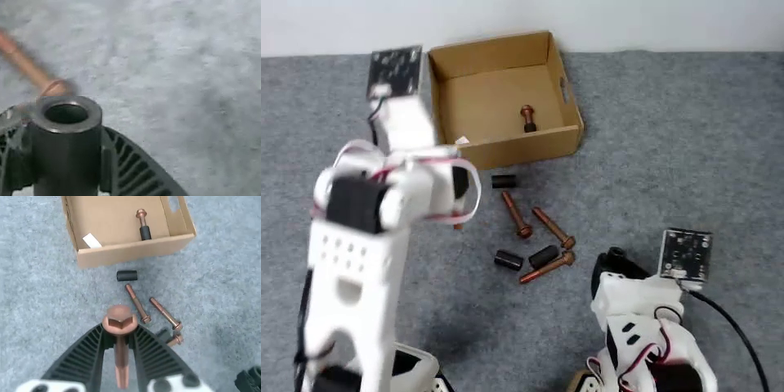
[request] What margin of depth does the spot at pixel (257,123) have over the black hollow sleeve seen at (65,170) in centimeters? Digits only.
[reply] 11.9
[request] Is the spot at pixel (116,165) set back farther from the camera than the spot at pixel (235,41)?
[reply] no
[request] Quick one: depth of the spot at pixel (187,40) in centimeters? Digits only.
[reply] 25.8
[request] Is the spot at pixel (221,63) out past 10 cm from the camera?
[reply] yes
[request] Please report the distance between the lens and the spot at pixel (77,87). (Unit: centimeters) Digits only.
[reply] 25.4
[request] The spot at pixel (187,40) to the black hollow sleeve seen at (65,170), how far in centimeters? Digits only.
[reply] 15.9
